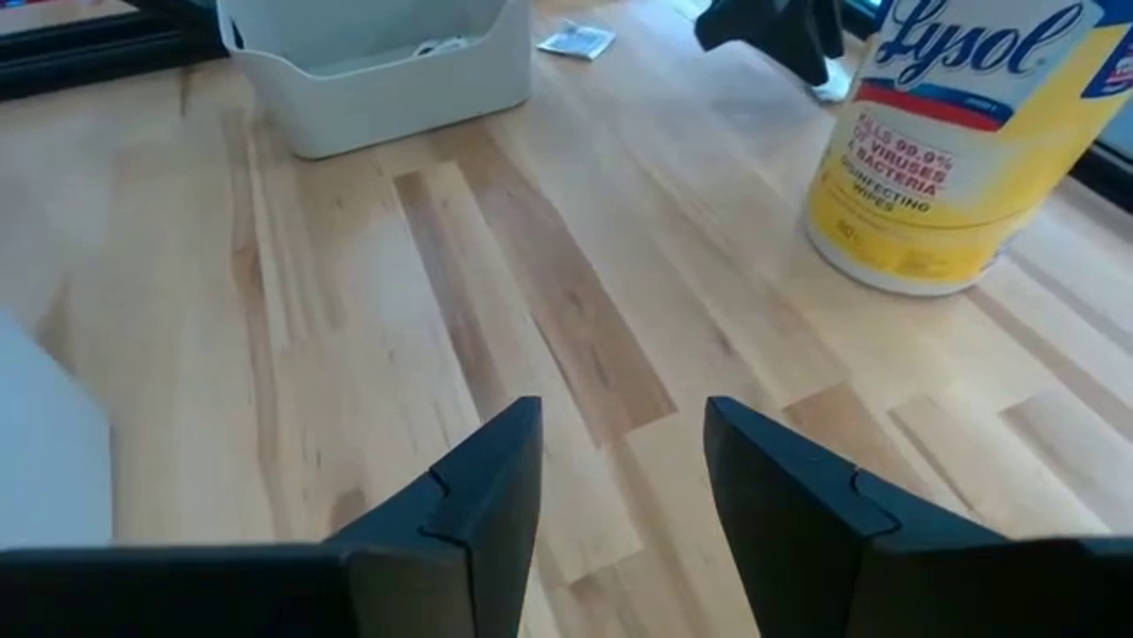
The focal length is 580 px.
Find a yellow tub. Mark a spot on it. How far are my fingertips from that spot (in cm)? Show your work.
Where the fingertips would meet: pixel (632, 417), depth ≈ 10.9 cm
Yellow tub: pixel (946, 151), depth ≈ 24.3 cm
Ahead = object depth − fingertip depth = 24.3 − 10.9 = 13.4 cm
Right of the fingertips ≈ 14.8 cm
Down from the fingertips ≈ -9.0 cm
Distance = √(ahead² + right² + down²) = √(13.4² + 14.8² + (-9.0)²) = 21.9 cm
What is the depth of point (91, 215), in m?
0.362
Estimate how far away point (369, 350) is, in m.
0.295
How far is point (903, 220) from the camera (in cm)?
27.6
